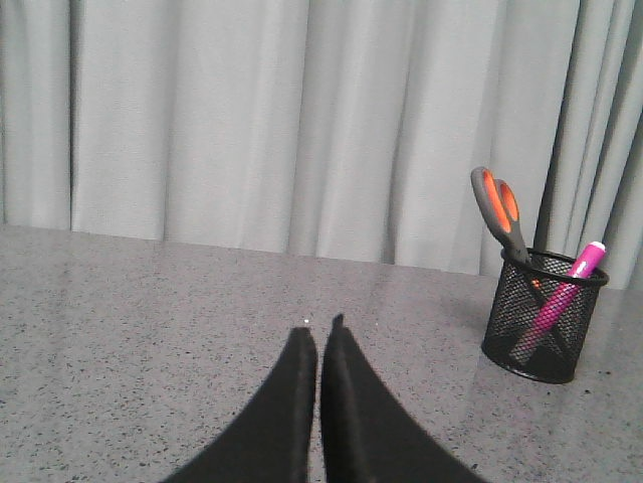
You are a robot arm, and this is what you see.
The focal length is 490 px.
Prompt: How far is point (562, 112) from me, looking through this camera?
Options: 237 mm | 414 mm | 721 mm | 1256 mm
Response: 721 mm

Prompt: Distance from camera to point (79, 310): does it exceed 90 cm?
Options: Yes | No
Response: No

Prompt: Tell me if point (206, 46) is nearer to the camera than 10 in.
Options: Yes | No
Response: No

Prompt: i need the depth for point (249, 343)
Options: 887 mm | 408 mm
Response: 408 mm

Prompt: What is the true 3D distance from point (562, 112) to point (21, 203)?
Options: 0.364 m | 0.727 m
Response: 0.727 m

